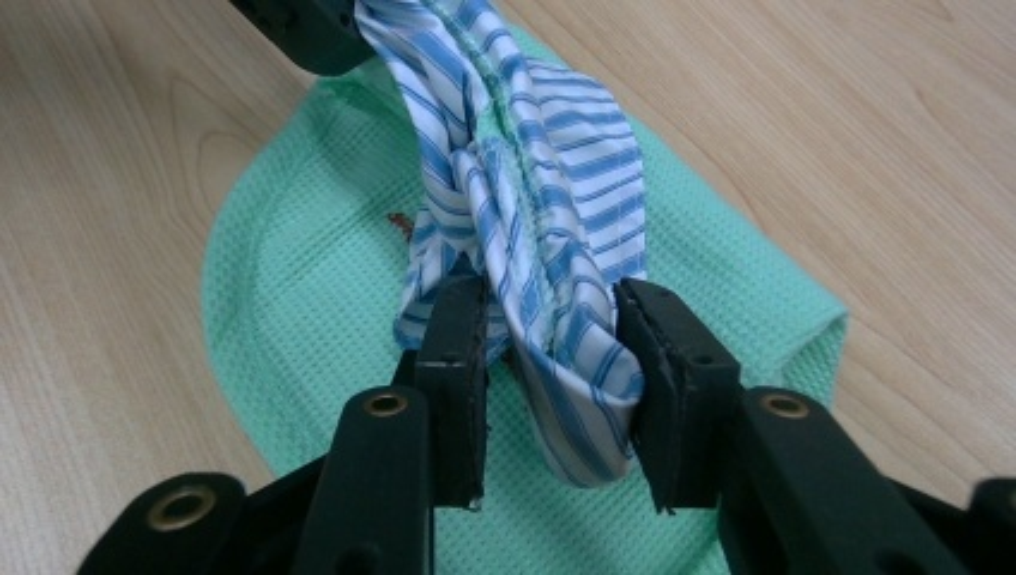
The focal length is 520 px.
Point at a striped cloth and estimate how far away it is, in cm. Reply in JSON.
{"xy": [530, 219], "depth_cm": 9.3}
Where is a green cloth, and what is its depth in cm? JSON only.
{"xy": [305, 259], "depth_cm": 15.0}
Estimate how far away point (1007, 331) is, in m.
0.163
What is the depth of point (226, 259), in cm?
14.3
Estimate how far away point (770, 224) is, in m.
0.172
